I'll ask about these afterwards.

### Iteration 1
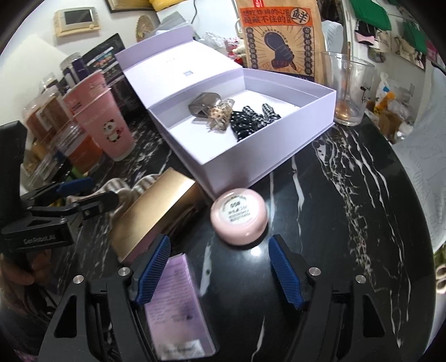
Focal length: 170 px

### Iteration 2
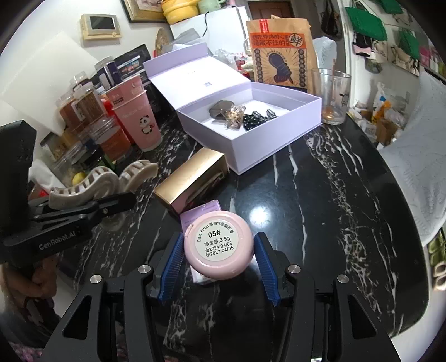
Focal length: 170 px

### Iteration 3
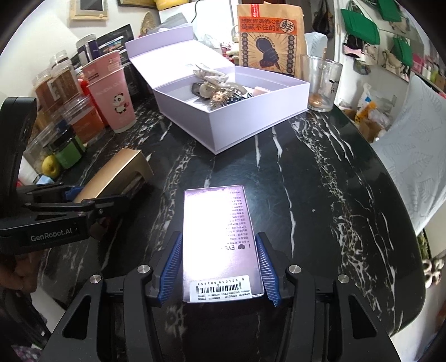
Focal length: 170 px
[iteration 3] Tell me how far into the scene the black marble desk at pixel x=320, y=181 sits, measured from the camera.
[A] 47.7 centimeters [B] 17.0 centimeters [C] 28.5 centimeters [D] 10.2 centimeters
B
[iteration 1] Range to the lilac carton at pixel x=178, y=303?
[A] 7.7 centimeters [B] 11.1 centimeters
B
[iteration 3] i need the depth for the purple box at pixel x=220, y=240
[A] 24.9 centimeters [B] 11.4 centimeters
B
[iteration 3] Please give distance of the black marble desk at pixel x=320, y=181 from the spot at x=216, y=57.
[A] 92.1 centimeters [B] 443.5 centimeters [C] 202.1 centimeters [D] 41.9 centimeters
D
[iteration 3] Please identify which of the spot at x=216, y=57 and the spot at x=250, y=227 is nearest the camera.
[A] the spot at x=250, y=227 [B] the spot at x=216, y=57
A
